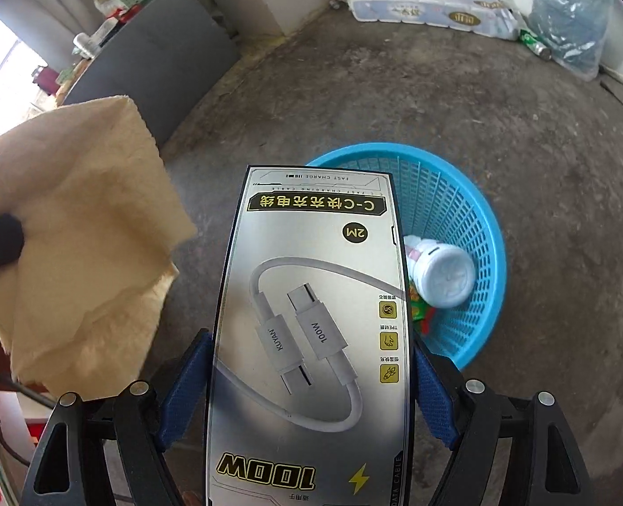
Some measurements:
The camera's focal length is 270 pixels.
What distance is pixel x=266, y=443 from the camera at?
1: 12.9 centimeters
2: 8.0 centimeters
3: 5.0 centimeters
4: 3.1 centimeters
2: 8.0 centimeters
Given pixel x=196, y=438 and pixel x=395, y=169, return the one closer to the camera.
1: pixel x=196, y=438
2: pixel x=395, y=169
2: pixel x=395, y=169
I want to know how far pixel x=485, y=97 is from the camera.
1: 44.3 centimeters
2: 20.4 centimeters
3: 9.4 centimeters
1: 44.3 centimeters
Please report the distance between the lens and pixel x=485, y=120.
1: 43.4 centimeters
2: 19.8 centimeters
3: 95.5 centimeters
1: 43.4 centimeters
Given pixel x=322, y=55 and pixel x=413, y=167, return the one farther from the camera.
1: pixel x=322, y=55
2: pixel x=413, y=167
1: pixel x=322, y=55
